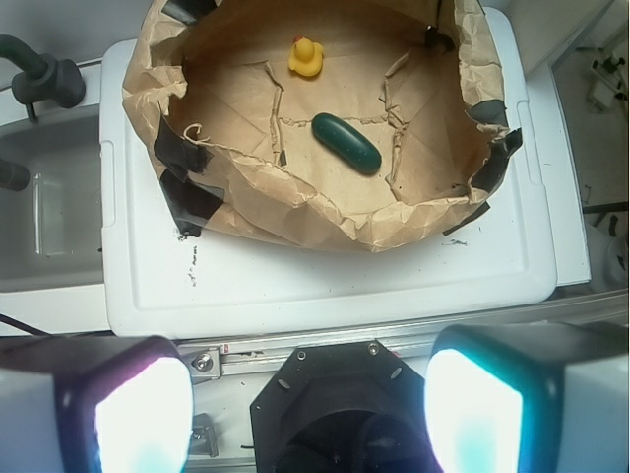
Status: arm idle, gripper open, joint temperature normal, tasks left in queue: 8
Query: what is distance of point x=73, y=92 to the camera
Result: 29.2 cm
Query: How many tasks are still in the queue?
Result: 8 tasks
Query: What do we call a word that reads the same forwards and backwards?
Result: A word that reads the same in both directions is called a palindrome.
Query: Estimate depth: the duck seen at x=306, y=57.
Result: 28.3 cm
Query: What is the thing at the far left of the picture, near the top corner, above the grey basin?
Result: A dark grey faucet
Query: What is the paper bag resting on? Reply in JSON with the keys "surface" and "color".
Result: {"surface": "plastic lid or board", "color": "white"}
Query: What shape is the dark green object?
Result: Long with rounded ends
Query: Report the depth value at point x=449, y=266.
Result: 27.9 cm
